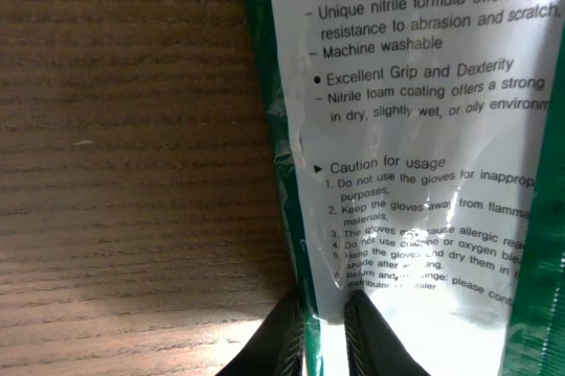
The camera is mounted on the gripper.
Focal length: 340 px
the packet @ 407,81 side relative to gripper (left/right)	Right
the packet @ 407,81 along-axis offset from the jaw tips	0.007 meters
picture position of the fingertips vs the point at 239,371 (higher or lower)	Higher
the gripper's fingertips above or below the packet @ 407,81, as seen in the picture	Below
